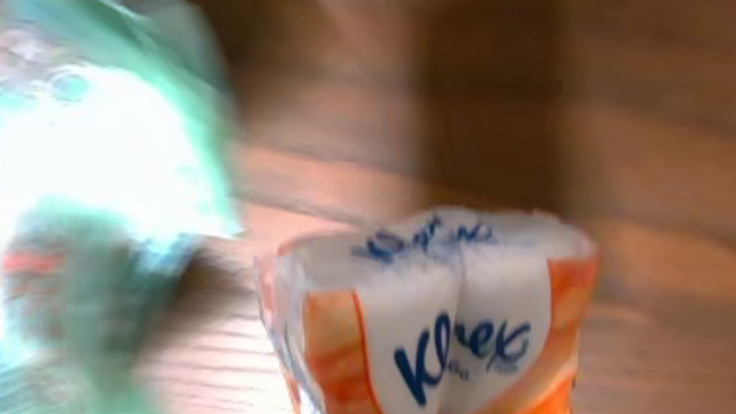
The camera sees pixel x=377, y=112 at a depth of 6 inches.
The camera sees pixel x=170, y=223 at a depth of 5 inches.
The camera sees pixel x=735, y=149 at a depth of 6 inches.
The camera sees pixel x=239, y=108 at a depth of 6 inches.
The camera sees pixel x=684, y=94 at a depth of 6 inches.
